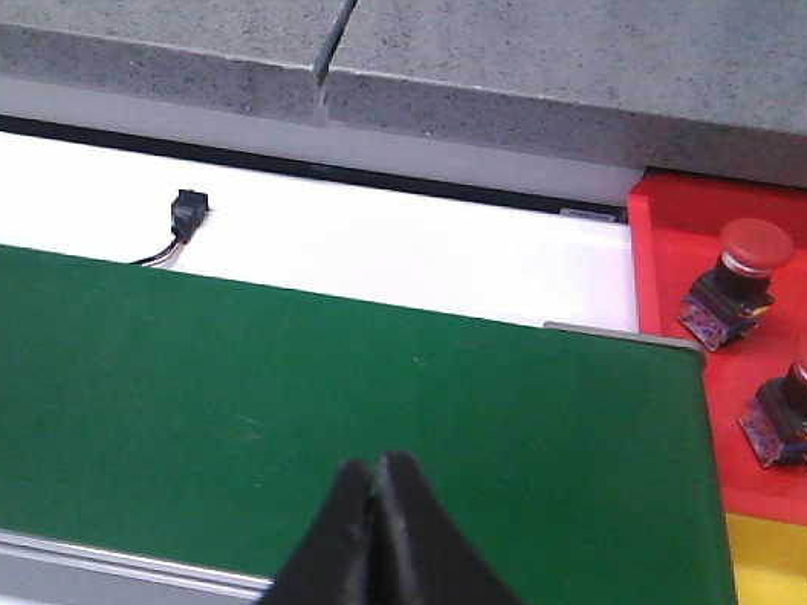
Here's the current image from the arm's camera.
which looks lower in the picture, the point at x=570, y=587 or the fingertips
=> the point at x=570, y=587
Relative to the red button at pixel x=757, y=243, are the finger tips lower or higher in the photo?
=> lower
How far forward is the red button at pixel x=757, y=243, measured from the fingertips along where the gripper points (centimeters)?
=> 29.7 cm
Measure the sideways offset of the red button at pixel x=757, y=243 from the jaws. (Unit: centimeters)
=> 20.2 cm to the right
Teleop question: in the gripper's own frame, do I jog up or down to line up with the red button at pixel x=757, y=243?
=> down
